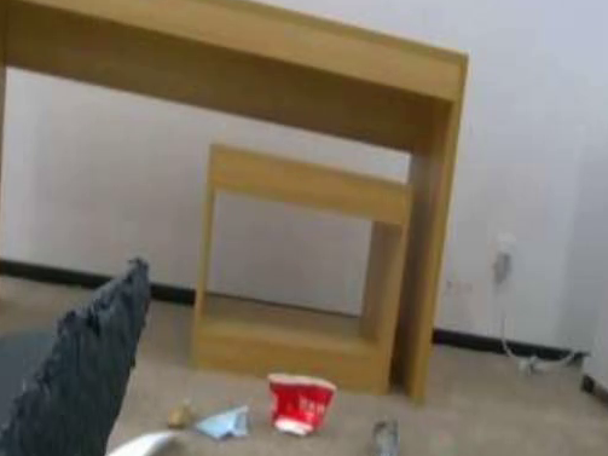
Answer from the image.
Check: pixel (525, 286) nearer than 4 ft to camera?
No
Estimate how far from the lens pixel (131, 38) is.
Approximately 5.8 ft
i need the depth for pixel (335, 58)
Approximately 5.1 ft
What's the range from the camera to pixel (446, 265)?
Approximately 7.4 ft
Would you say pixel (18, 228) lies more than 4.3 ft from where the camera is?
Yes
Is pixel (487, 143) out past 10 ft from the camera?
No
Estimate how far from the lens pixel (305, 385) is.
Approximately 4.4 ft
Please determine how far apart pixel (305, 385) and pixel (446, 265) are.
Approximately 3.6 ft
